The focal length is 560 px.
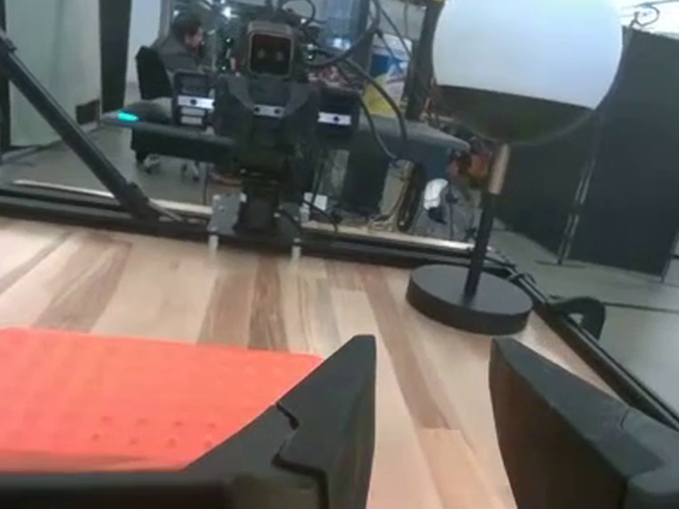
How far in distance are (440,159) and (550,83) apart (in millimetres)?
720

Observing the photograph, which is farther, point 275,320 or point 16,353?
point 275,320

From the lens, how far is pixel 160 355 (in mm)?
346

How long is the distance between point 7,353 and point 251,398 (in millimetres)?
138

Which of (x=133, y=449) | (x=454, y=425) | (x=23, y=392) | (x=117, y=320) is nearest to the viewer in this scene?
(x=133, y=449)

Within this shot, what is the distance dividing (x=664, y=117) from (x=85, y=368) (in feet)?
13.91

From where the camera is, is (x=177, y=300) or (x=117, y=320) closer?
(x=117, y=320)

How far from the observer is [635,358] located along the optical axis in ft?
8.88

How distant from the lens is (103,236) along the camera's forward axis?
0.70m

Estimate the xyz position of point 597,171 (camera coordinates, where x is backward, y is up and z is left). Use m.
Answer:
(-3.842, 0.590, -1.825)

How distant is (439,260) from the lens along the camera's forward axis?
0.80m

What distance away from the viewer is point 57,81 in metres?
4.02

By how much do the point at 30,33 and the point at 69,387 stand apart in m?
4.23

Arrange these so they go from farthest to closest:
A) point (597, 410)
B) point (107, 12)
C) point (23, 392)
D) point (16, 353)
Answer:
point (107, 12) > point (16, 353) > point (23, 392) > point (597, 410)

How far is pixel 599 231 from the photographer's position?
395.9cm

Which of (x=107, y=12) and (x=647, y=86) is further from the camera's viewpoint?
(x=107, y=12)

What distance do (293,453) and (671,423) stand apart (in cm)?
51.0

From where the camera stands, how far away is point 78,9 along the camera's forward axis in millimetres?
4064

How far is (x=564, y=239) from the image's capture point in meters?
4.02

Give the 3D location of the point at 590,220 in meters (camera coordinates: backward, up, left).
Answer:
(-3.947, 0.244, -1.825)

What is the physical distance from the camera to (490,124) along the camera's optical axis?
23.13 inches

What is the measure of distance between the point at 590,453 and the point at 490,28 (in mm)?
560

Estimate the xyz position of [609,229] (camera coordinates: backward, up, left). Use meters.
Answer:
(-3.952, 0.182, -1.971)
